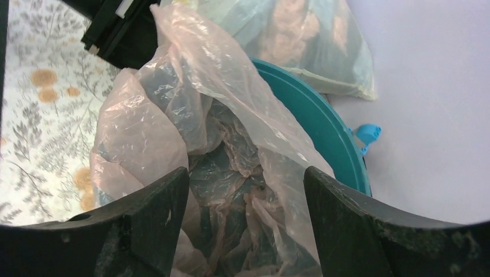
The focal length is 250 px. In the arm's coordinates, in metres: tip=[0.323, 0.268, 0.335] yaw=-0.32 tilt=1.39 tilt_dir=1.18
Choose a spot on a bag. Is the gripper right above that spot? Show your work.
Bag: at (193, 115)
Spot straight below the gripper: (183, 238)
Gap right in the picture ≈ -0.030 m, after correcting for the viewing angle (in raw pixels, the point is right of the landing spot)
Gap up in the picture ≈ 0.066 m
Picture right, in the arm's axes = (cos(yaw), sin(yaw)) = (cos(-0.32), sin(-0.32)) = (0.949, -0.315)
Picture up, in the arm's axes = (-sin(yaw), cos(yaw)) = (0.315, 0.949)
Move = gap right × picture right + gap up × picture up = -0.030 × (0.949, -0.315) + 0.066 × (0.315, 0.949) = (-0.008, 0.072) m
Target = tip + move = (0.323, 0.268) + (-0.008, 0.072) = (0.315, 0.340) m
Length of the move = √((-0.008)² + 0.072²) = 0.072 m
Lined up (within 0.02 m)? 0.072 ≥ 0.02, so no
